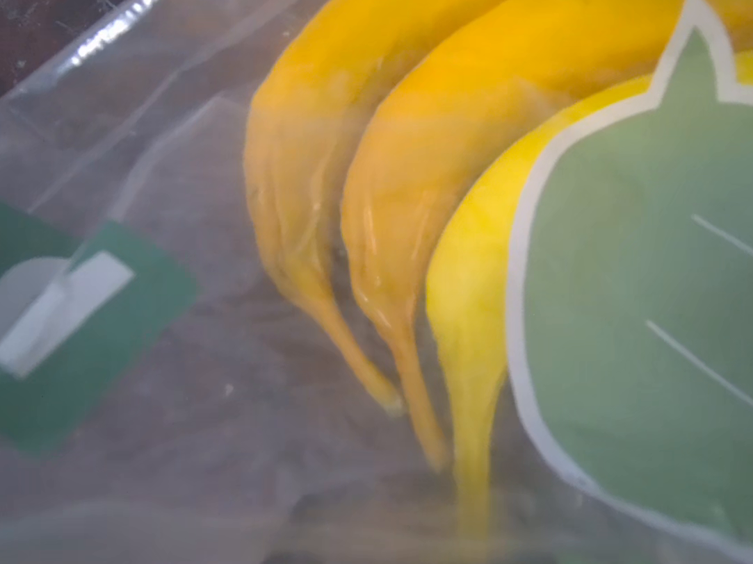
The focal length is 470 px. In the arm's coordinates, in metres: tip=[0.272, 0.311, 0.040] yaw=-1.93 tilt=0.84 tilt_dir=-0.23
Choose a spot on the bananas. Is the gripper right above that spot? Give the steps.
Bananas: at (473, 64)
Where the gripper would land: (423, 498)
Error right in the image ≈ 0.018 m
Error up in the image ≈ 0.090 m
Image right, in the arm's axes = (cos(yaw), sin(yaw)) = (cos(-1.93), sin(-1.93)) = (-0.352, -0.936)
Image up, in the arm's axes = (-sin(yaw), cos(yaw)) = (0.936, -0.352)
Move = error right · image right + error up · image up = 0.018 · (-0.352, -0.936) + 0.090 · (0.936, -0.352) = (0.078, -0.049) m
New position = tip + move = (0.272, 0.311) + (0.078, -0.049) = (0.350, 0.262) m
Length of the move = √(0.078² + (-0.049)²) = 0.092 m
Lined up (within 0.02 m)? 0.092 ≥ 0.02, so no
